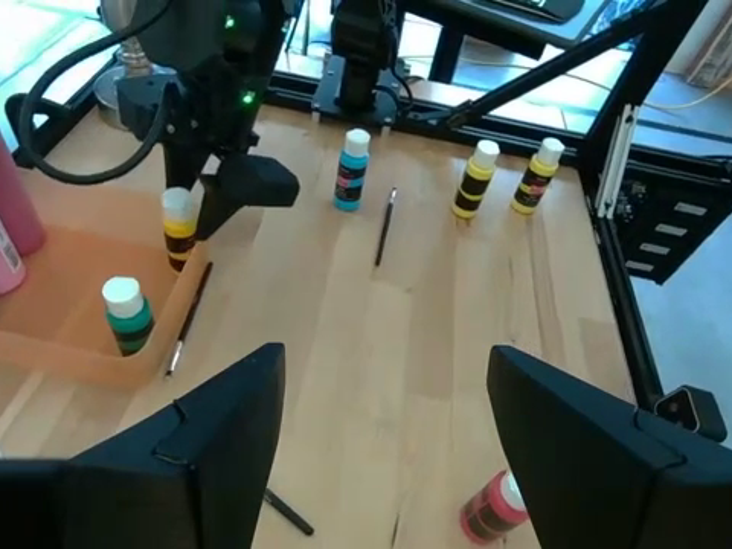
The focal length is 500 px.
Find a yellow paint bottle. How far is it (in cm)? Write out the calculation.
Position in the image: (479, 170)
Edge pixels: (458, 217), (492, 142)
Span in pixels = √((492 − 458)² + (217 − 142)²) = 82 px
Actual span ≈ 10.2 cm
Depth = focal length × actual span ÷ span in pixels = 500 × 10.2 ÷ 82 = 62.2 cm
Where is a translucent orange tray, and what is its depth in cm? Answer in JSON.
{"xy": [93, 218], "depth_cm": 55.0}
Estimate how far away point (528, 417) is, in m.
0.09
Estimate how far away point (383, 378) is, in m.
0.47
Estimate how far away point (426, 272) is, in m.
0.57
